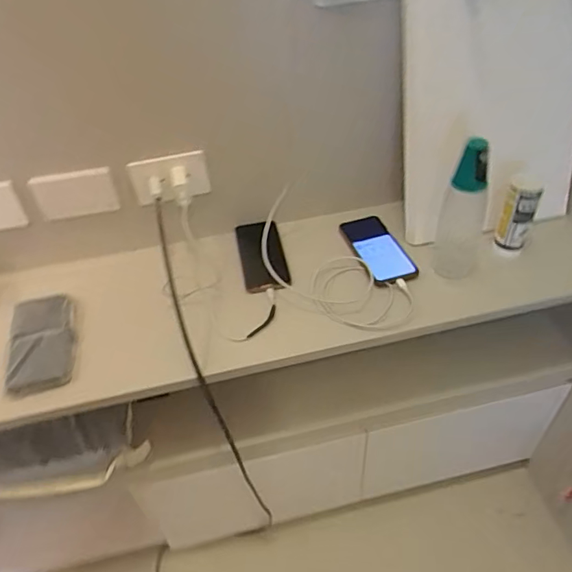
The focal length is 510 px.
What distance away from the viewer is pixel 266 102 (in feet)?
2.99

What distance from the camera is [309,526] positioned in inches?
64.41

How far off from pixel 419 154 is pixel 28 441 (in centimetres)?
82.7

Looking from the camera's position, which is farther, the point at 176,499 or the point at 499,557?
the point at 499,557

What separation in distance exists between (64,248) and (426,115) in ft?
2.20

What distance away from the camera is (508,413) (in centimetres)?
104.8

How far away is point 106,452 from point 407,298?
533mm

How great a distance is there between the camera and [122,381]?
0.73 meters

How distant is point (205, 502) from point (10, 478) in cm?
40.9

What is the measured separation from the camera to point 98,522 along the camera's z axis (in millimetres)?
1060

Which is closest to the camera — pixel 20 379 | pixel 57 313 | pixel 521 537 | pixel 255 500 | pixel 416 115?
pixel 20 379

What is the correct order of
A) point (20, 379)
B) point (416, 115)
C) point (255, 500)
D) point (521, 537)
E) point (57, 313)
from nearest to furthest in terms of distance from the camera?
1. point (20, 379)
2. point (57, 313)
3. point (416, 115)
4. point (255, 500)
5. point (521, 537)

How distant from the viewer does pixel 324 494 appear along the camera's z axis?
44.66 inches

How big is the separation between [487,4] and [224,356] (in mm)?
602

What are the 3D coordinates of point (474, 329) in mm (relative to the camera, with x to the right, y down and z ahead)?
(341, 79, 924)

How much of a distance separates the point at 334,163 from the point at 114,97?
44.1cm

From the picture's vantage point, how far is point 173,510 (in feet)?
3.54

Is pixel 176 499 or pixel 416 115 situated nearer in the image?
pixel 416 115

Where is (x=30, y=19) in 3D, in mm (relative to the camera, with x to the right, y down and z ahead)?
(-394, -411, 785)

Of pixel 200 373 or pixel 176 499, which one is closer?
pixel 200 373

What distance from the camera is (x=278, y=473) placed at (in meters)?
1.09

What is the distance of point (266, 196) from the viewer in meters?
1.11

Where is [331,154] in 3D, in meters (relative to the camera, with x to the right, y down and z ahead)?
(0.090, -0.263, 1.016)
